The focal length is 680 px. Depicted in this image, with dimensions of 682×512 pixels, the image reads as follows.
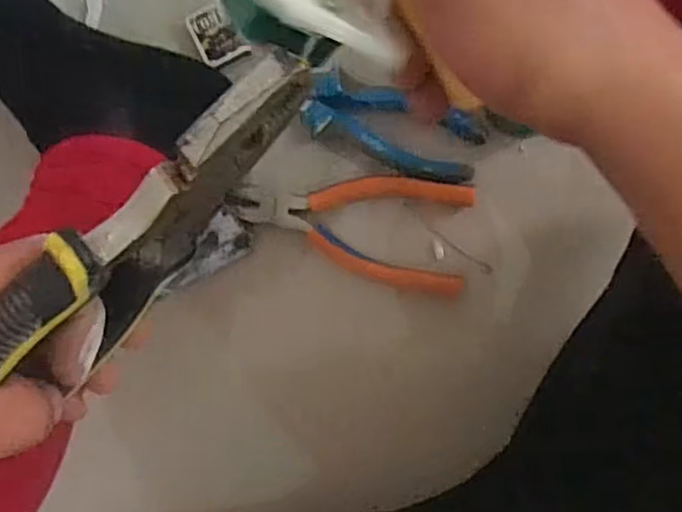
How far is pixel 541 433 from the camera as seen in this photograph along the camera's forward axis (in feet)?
1.503

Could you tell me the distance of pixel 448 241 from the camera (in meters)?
0.475

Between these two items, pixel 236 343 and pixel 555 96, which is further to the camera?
pixel 236 343

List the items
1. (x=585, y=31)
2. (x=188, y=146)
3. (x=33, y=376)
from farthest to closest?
(x=33, y=376) > (x=188, y=146) > (x=585, y=31)

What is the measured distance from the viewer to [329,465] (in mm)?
504

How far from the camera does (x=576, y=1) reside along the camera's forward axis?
7.34 inches

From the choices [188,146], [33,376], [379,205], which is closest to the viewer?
[188,146]

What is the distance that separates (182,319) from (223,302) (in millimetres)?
32

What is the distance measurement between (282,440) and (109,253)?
1.047 feet

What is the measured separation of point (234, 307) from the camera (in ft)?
1.631

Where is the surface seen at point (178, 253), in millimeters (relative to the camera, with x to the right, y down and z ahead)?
(-58, -1, 245)

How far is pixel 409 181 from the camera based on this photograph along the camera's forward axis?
46.2 cm

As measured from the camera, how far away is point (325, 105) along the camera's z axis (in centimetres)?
44.9

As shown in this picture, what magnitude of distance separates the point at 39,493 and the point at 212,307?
17.6cm

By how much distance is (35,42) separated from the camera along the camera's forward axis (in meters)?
0.404

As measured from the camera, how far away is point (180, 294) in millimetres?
491

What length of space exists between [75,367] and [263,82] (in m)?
0.117

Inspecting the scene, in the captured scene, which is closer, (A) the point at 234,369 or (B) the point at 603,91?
(B) the point at 603,91

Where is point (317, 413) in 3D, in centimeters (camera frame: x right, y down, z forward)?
(-1.7, 11.7, 50.4)

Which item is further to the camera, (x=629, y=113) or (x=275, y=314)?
(x=275, y=314)

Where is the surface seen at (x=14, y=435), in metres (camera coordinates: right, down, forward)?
(-0.105, 0.058, 0.223)

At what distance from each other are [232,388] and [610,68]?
37.9cm

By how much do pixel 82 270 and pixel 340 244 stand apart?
275 mm
